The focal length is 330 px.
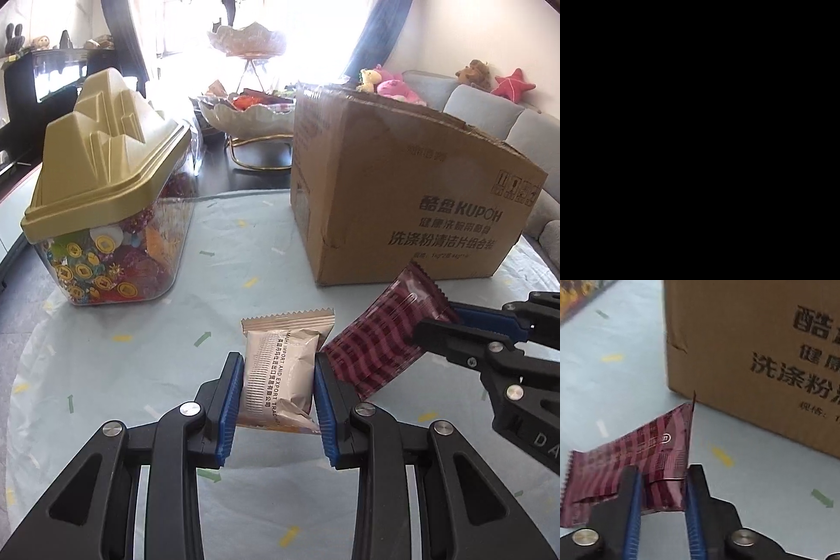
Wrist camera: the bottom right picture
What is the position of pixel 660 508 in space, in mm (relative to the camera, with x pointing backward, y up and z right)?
(-118, -33, -14)

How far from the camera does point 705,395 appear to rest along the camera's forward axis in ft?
0.658

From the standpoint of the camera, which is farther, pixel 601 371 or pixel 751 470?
pixel 601 371

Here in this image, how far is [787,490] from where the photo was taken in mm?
179

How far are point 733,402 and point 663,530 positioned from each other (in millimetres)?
83

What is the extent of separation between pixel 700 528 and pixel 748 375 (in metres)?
0.101

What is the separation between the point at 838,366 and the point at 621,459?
0.105 m

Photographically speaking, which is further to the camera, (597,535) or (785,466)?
(785,466)

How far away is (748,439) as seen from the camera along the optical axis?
19.8 centimetres

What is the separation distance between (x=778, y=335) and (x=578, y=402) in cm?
13.8

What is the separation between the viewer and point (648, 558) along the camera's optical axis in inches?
6.02

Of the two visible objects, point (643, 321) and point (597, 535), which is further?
point (643, 321)

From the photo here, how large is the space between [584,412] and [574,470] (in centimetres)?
5.0

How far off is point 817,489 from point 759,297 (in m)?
0.112

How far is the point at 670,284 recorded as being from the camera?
0.479 ft

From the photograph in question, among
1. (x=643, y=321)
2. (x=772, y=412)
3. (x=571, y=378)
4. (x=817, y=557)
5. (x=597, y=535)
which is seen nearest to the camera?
(x=597, y=535)

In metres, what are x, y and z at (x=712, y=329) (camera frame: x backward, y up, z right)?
(-0.157, 0.044, 0.007)

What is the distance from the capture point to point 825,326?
126mm

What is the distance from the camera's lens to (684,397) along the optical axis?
0.213 meters

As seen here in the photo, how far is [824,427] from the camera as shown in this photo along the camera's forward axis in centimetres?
17.4

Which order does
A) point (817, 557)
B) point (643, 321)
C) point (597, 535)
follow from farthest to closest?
point (643, 321) > point (817, 557) > point (597, 535)

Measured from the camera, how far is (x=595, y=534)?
78mm

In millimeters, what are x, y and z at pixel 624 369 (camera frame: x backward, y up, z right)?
(-229, 36, -54)
